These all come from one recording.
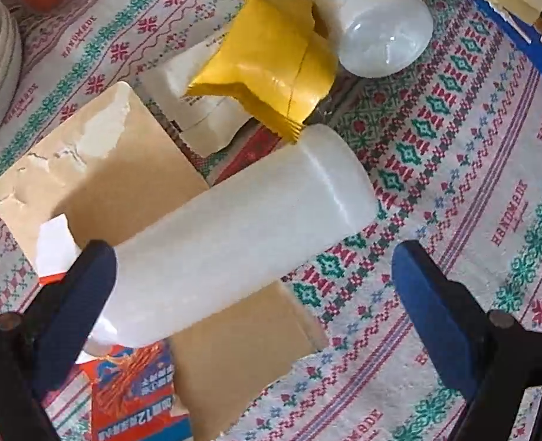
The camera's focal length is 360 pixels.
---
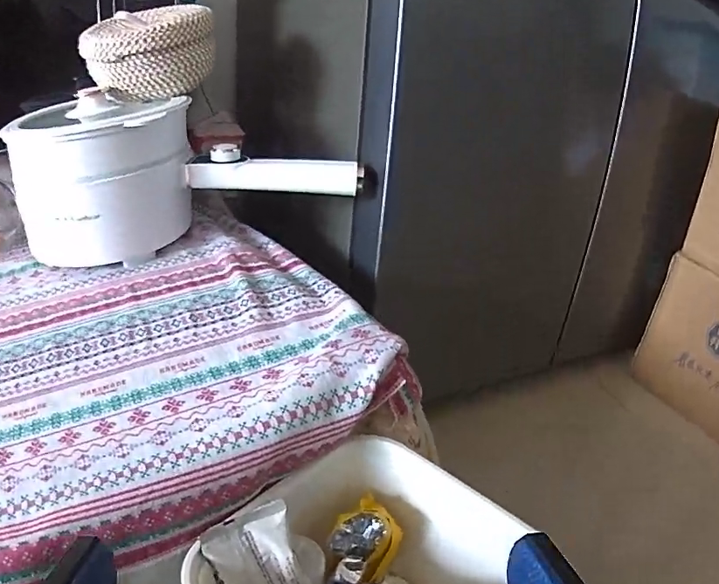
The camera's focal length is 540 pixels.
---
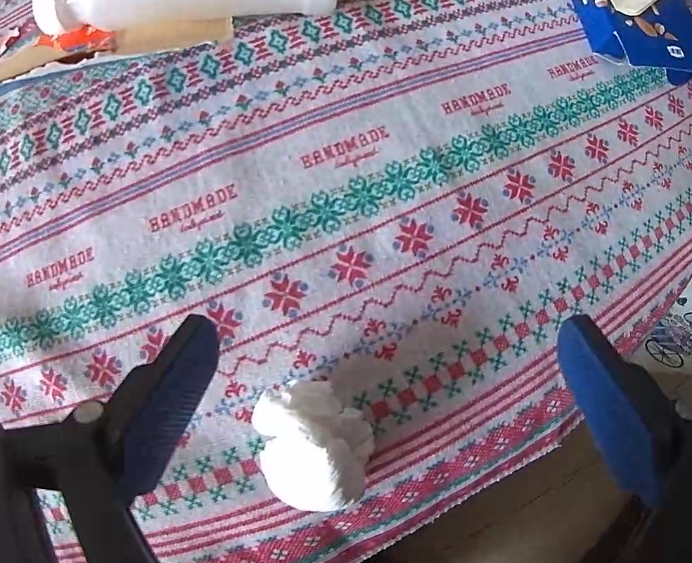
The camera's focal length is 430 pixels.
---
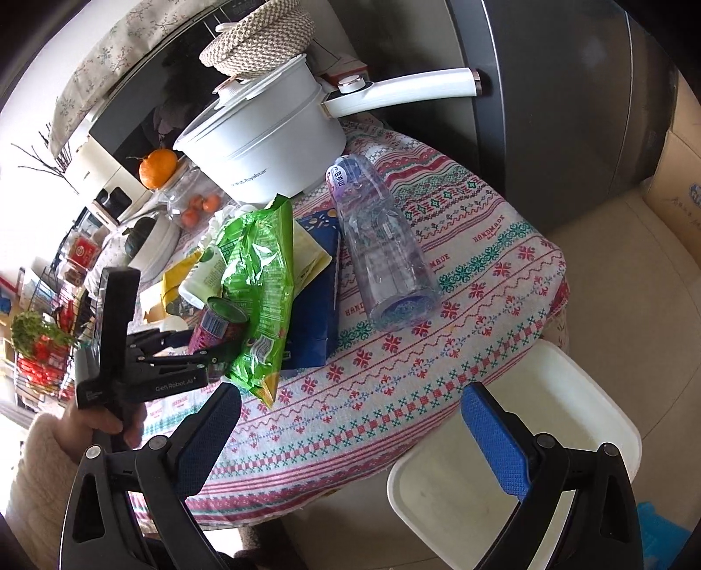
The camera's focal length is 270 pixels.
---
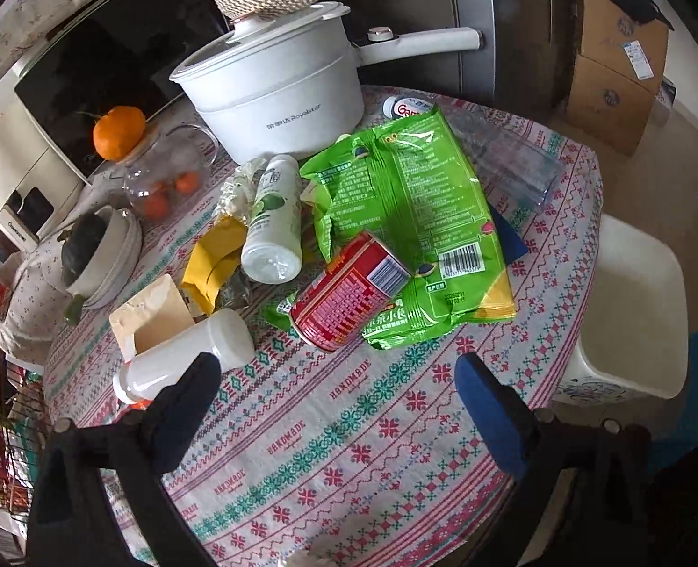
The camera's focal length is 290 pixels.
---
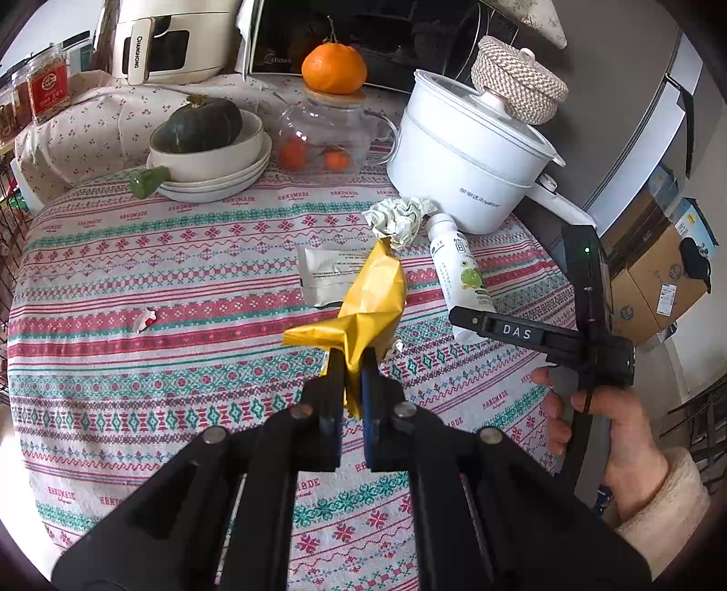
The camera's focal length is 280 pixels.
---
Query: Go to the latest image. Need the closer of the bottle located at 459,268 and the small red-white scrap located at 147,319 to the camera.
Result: The small red-white scrap.
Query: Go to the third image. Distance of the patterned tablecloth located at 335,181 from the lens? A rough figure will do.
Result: Around 175 mm.
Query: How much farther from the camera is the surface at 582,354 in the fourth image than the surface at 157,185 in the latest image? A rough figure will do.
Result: 152 mm.
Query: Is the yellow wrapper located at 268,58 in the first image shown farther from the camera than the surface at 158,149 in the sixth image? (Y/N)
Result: N.
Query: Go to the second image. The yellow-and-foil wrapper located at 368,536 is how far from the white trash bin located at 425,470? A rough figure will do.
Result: Around 71 mm.
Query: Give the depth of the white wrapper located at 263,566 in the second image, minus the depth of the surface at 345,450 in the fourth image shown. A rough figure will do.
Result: 139 mm.
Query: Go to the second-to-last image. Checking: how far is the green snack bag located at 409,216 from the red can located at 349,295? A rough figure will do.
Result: Around 86 mm.
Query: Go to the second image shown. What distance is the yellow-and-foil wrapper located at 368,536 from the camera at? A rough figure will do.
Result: Around 399 mm.
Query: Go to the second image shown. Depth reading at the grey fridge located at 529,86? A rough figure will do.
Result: Around 631 mm.
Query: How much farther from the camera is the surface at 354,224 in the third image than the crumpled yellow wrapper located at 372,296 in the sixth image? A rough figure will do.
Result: 46 mm.
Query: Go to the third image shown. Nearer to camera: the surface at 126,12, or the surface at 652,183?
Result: The surface at 126,12.
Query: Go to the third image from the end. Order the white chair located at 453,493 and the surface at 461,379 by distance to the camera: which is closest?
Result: The surface at 461,379.
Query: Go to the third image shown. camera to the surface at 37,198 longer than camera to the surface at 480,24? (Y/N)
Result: N.
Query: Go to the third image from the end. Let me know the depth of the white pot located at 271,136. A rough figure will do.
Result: Around 265 mm.
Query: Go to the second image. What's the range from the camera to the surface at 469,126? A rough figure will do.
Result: Around 618 mm.
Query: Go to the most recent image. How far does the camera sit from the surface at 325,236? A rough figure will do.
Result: Around 310 mm.
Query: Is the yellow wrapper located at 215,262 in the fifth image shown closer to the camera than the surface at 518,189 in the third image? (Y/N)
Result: N.
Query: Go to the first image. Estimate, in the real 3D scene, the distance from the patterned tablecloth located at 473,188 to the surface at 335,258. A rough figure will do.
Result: Around 82 mm.
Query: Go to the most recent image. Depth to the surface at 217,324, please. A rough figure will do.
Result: Around 219 mm.
